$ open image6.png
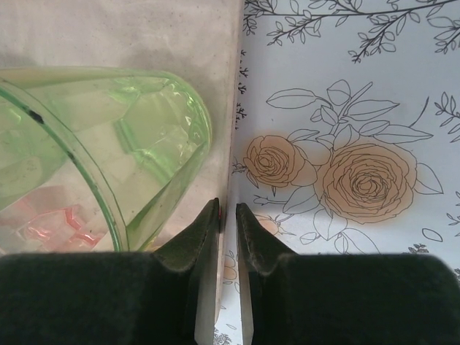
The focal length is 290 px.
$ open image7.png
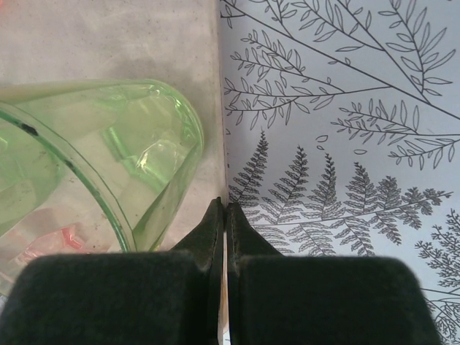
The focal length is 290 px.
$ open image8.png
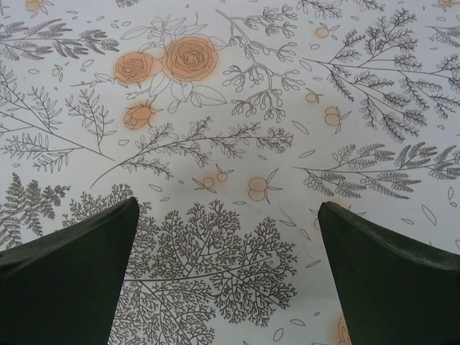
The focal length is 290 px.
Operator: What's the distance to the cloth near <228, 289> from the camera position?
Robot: 16.1 centimeters
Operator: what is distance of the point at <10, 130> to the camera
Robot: 19.4 centimeters
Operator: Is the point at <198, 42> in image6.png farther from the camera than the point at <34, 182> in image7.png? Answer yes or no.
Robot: no
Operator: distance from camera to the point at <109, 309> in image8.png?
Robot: 11.7 centimeters
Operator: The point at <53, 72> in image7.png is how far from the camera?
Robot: 14.8 centimeters
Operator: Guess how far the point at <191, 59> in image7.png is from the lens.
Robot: 12.5 centimeters
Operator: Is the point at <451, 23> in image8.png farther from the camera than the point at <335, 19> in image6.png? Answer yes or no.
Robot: yes
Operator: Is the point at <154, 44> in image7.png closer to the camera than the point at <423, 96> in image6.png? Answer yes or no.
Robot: no
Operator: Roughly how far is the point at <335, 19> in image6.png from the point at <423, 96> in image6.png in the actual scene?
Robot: 4.2 centimeters
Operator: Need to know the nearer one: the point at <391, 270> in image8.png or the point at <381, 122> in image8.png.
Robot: the point at <391, 270> in image8.png
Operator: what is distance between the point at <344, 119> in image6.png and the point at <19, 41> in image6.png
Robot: 17.3 centimeters
